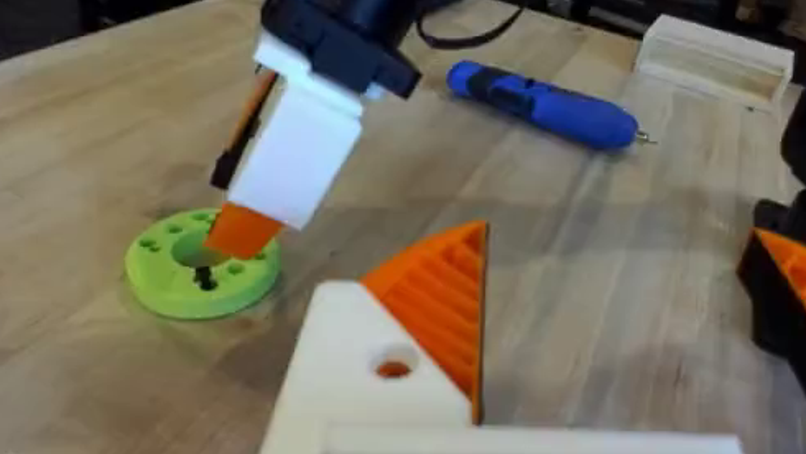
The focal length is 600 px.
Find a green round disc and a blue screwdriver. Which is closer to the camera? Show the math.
Green round disc: pixel (166, 254), depth ≈ 36.7 cm
Blue screwdriver: pixel (588, 120), depth ≈ 58.3 cm
Compare the depths: 36.7 < 58.3
Closer to the camera: green round disc
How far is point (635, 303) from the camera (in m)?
0.427
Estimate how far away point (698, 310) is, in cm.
43.3
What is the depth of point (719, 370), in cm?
38.8
